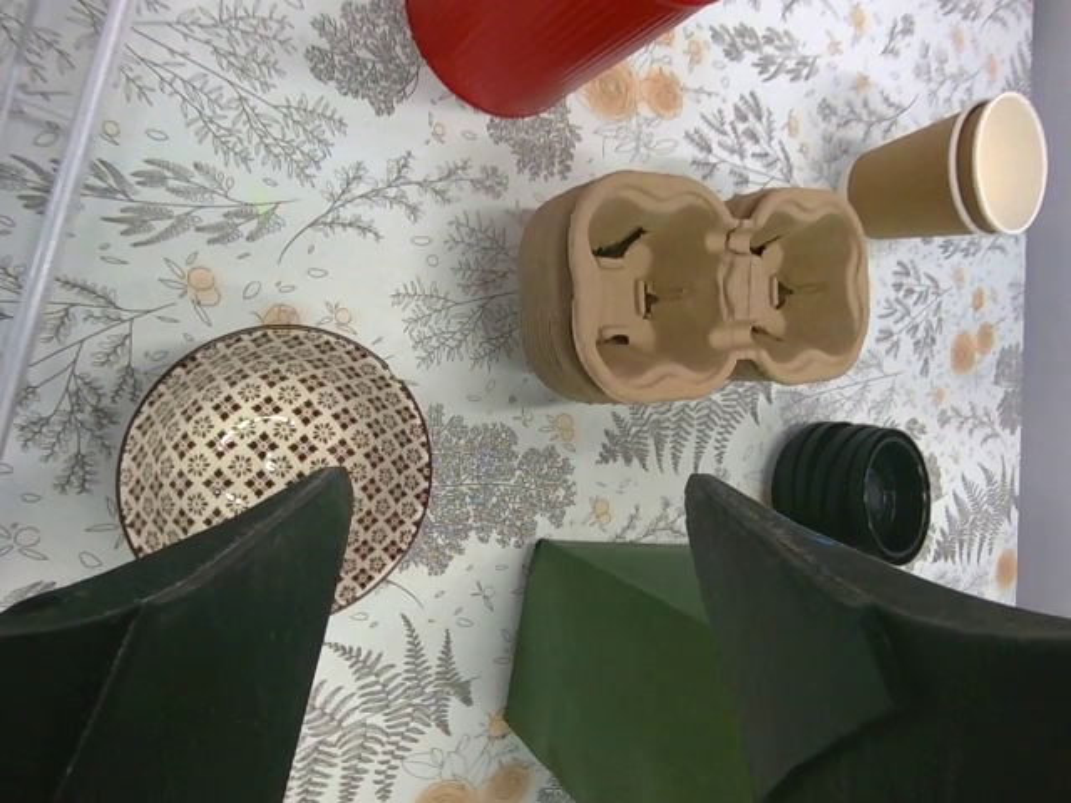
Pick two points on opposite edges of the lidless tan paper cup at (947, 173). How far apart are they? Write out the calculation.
Actual size ≈ 7.6 cm
Endpoints: (928, 127), (973, 233)
Size in pixels = sqrt((973 - 928)^2 + (233 - 127)^2) = 115 px
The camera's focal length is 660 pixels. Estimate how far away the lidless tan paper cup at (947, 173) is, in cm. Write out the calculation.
Depth = focal length * actual size / size in pixels = 660 * 7.6 / 115 = 43.6 cm
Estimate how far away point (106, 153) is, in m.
0.267
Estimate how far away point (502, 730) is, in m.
0.377
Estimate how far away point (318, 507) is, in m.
0.127
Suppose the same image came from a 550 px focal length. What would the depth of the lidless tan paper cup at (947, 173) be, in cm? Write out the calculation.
Depth = focal length * actual size / size in pixels = 550 * 7.6 / 115 = 36.3 cm
